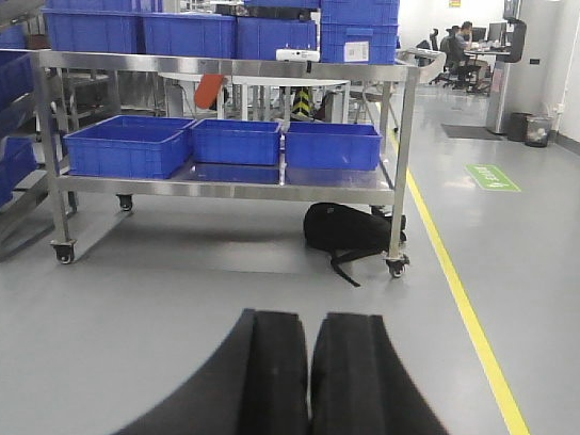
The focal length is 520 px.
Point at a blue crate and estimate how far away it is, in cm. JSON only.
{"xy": [313, 144], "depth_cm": 226.4}
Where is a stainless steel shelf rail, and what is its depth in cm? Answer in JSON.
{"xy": [50, 61], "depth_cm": 193.5}
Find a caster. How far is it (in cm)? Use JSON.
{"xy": [127, 207], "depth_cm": 292.3}
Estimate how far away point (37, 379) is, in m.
1.604
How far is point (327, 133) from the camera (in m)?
2.279
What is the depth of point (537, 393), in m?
1.647
